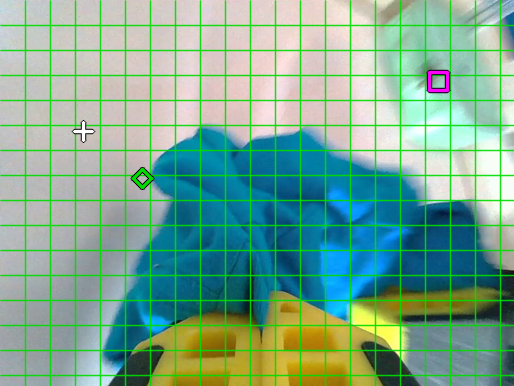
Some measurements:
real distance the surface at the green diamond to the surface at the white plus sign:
0.058 m
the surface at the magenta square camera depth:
0.509 m
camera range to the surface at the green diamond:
0.268 m
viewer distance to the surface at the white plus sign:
0.250 m
